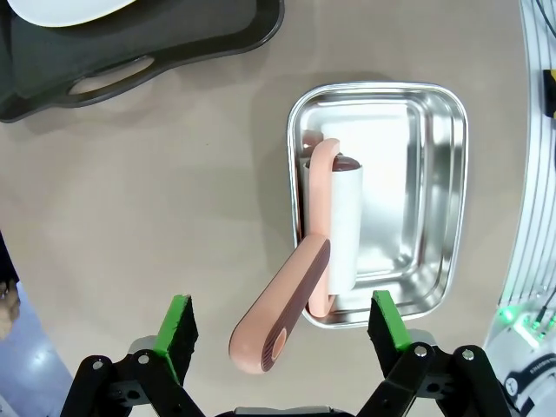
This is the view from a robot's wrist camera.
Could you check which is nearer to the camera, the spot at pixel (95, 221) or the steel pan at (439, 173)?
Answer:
The steel pan at (439, 173) is closest.
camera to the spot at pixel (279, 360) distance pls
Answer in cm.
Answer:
I'd say 33.0 cm.
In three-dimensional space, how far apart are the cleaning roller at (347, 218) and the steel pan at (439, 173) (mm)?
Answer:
Close to 88 mm.
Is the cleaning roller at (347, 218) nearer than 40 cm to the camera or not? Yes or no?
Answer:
yes
